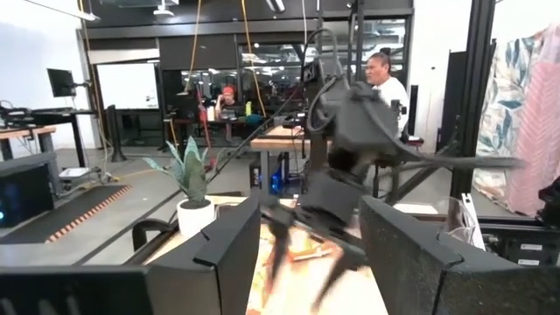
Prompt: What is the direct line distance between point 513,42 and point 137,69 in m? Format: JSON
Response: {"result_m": 4.8}

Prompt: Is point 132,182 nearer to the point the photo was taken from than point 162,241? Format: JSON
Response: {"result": false}

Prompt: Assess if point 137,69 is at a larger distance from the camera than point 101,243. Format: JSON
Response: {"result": true}

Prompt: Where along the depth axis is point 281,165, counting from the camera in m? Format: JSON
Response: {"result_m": 2.9}

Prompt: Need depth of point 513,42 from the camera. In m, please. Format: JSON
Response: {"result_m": 3.3}

